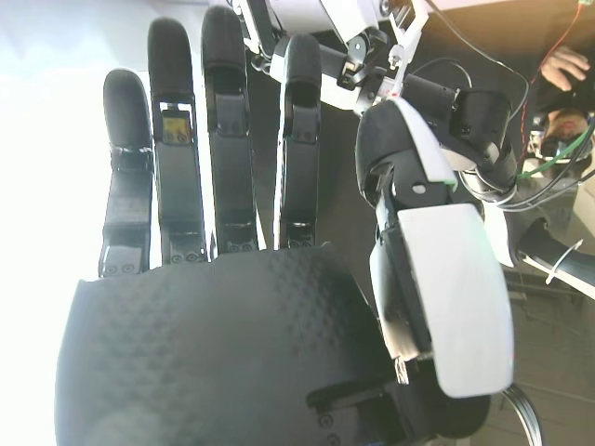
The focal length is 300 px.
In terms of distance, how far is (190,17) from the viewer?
0.515 metres
